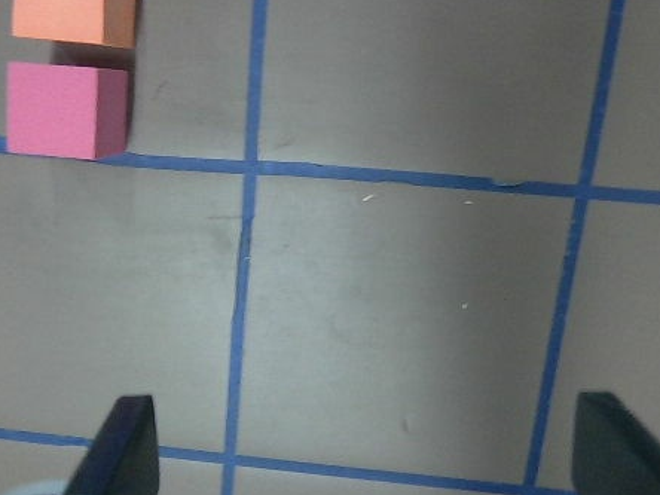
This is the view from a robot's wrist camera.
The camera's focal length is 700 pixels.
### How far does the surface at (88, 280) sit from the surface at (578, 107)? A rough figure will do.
Approximately 381 mm.

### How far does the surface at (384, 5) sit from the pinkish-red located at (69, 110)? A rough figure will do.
Approximately 221 mm.

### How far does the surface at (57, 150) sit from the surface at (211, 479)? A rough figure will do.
Approximately 289 mm.

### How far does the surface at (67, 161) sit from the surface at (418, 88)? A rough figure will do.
Approximately 262 mm.

